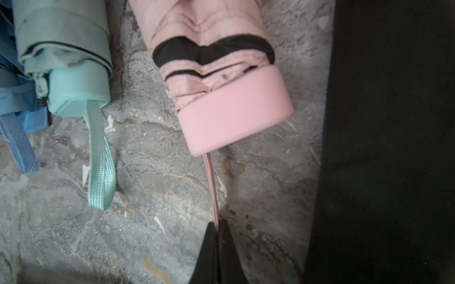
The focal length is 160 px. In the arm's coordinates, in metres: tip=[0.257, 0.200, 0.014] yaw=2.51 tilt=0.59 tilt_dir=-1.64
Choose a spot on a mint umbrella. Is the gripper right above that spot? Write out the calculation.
Mint umbrella: pixel (66, 49)
Where the gripper would land: (222, 226)
Offset right in the picture ≈ -0.085 m
Offset up in the picture ≈ 0.101 m
Picture right, in the arm's axes = (cos(yaw), sin(yaw)) = (cos(2.51), sin(2.51)) = (-0.807, 0.590)
Picture up, in the arm's axes = (-sin(yaw), cos(yaw)) = (-0.590, -0.807)
Move = offset right · picture right + offset up · picture up = -0.085 · (-0.807, 0.590) + 0.101 · (-0.590, -0.807) = (0.009, -0.132) m
Goal = tip + move = (0.257, 0.200) + (0.009, -0.132) = (0.266, 0.068) m
Length of the move = √(0.009² + (-0.132)²) = 0.132 m
Lined up (within 0.02 m)? 0.132 ≥ 0.02, so no
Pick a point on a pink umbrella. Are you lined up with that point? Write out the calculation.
Pink umbrella: pixel (221, 81)
Where the gripper would land: (222, 226)
Offset right in the picture ≈ 0.010 m
Offset up in the picture ≈ 0.073 m
Picture right, in the arm's axes = (cos(yaw), sin(yaw)) = (cos(2.51), sin(2.51)) = (-0.807, 0.590)
Picture up, in the arm's axes = (-sin(yaw), cos(yaw)) = (-0.590, -0.807)
Move = offset right · picture right + offset up · picture up = 0.010 · (-0.807, 0.590) + 0.073 · (-0.590, -0.807) = (-0.051, -0.053) m
Goal = tip + move = (0.257, 0.200) + (-0.051, -0.053) = (0.206, 0.147) m
Length of the move = √((-0.051)² + (-0.053)²) = 0.074 m
Lined up (within 0.02 m)? 0.074 ≥ 0.02, so no
